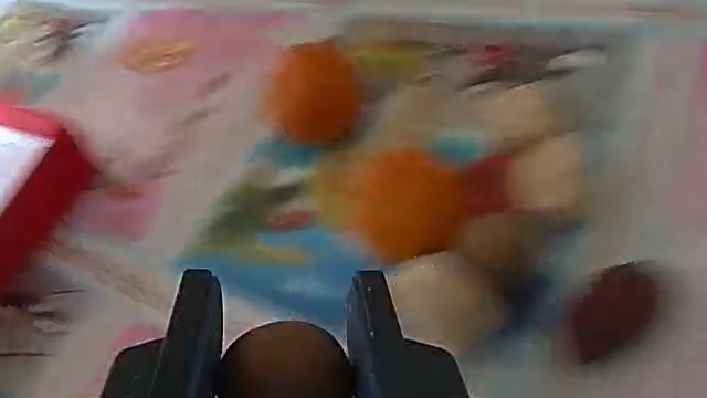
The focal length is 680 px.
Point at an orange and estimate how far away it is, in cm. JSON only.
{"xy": [410, 201], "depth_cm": 17.6}
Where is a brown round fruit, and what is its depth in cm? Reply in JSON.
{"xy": [281, 376], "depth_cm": 10.6}
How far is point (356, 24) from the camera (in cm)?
28.3
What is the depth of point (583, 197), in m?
0.177
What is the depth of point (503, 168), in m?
0.198
